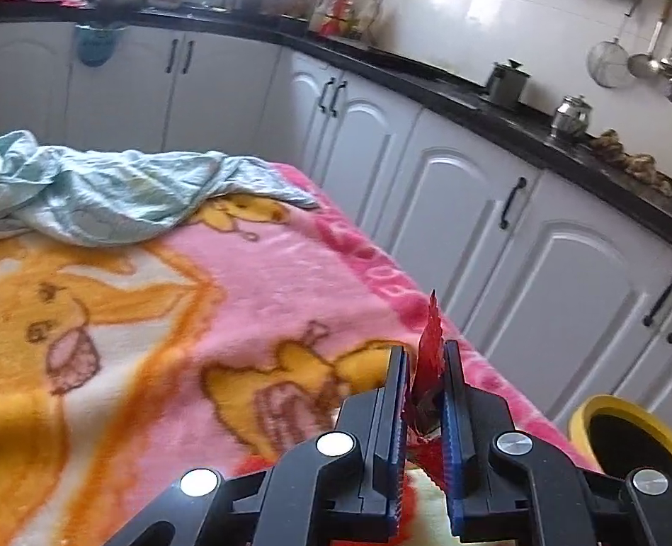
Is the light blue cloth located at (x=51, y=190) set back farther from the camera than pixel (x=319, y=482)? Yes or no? yes
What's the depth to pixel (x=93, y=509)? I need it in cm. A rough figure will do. Roughly 21 cm.
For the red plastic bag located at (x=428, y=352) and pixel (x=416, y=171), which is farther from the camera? Pixel (x=416, y=171) sits farther back.
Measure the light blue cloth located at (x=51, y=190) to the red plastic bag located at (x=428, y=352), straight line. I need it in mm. approx 516 mm
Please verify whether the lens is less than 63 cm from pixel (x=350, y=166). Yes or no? no
